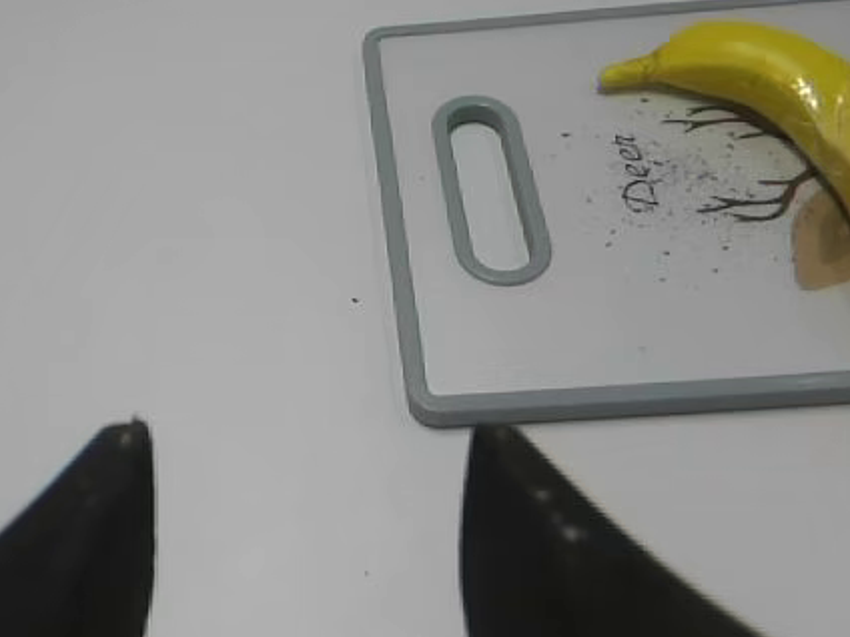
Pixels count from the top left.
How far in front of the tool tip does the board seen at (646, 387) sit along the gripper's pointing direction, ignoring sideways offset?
About 228 mm

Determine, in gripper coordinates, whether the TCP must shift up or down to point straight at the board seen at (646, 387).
Down

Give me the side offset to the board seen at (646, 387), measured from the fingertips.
130 mm right

